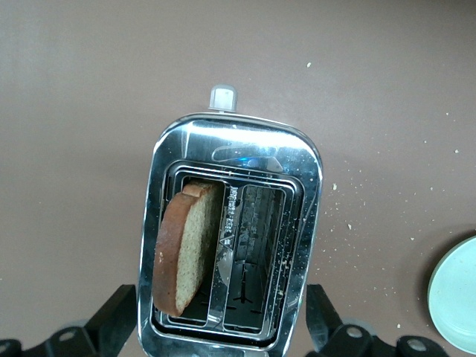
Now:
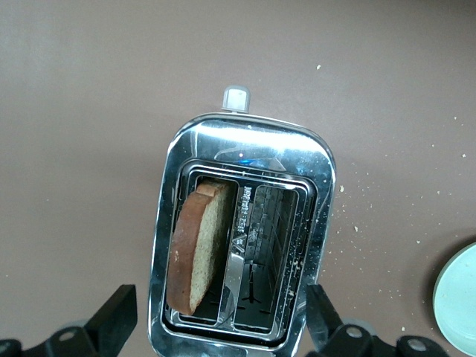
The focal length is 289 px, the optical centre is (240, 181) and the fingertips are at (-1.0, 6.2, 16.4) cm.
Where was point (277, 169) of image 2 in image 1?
[263, 169]
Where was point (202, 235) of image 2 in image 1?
[188, 235]
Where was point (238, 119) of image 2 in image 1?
[223, 118]
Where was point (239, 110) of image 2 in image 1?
[227, 109]
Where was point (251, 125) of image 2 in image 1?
[236, 124]
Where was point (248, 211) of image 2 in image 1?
[235, 211]
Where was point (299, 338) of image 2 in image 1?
[289, 338]
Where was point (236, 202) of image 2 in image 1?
[223, 202]
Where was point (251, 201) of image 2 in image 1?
[239, 201]
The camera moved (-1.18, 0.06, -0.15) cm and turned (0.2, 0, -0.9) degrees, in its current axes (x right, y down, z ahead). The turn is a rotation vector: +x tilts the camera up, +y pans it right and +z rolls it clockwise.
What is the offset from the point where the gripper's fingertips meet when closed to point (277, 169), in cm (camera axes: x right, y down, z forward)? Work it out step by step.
In image 1: (263, 169)
Lens distortion: small
Without the rotation = (263, 169) rotated by (-0.2, 0, 0.9) degrees = (263, 170)
Parallax in x = 263 - 277 = -14 px
Pixels from centre = 263 - 240 = 23 px
Depth = (focal length * move right - pixels from centre * move ahead) / parallax = (289 * (-1.18) - 23 * (-0.15)) / (-14) = (-341.02 - (-3.45)) / (-14) = -337.57 / (-14) = 24.1 cm
Right of the camera = (x - centre x) * depth / focal length = (277 - 240) * 24.1 / 289 = 3.1 cm
Down from the camera = (y - centre y) * depth / focal length = (169 - 181) * 24.1 / 289 = -1.0 cm
From the fingertips = (right, down, depth) - fingertips = (3.1, -1.0, 24.1) - (-1.0, 6.2, 16.4) = (4.1, -7.2, 7.7) cm
Between the fingers? no
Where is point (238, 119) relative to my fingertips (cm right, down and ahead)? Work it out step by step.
In image 1: (223, 118)
Lens distortion: small
Without the rotation = (223, 118) rotated by (-0.2, 0, 0.9) degrees = (224, 119)
Parallax in x = 224 - 238 = -14 px
Pixels from centre = 224 - 240 = -16 px
Depth = (focal length * move right - pixels from centre * move ahead) / parallax = (289 * (-1.18) - (-16) * (-0.15)) / (-14) = (-341.02 - 2.4) / (-14) = -343.42 / (-14) = 24.5 cm
Right of the camera = (x - centre x) * depth / focal length = (238 - 240) * 24.5 / 289 = -0.2 cm
Down from the camera = (y - centre y) * depth / focal length = (119 - 181) * 24.5 / 289 = -5.3 cm
From the fingertips = (right, down, depth) - fingertips = (-0.2, -5.3, 24.5) - (-1.0, 6.2, 16.4) = (0.8, -11.5, 8.1) cm
Between the fingers? no
